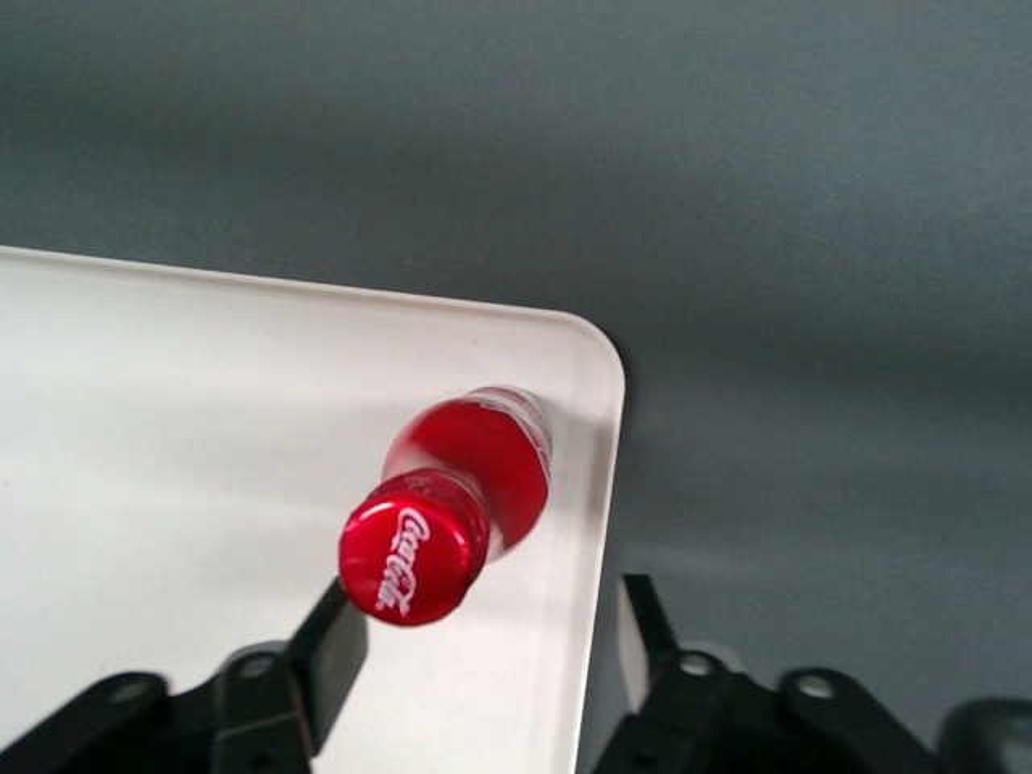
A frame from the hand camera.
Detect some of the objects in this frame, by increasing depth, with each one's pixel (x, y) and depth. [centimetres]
1. red Coca-Cola bottle: [466, 481]; 13.9 cm
2. white tray: [186, 453]; 30.9 cm

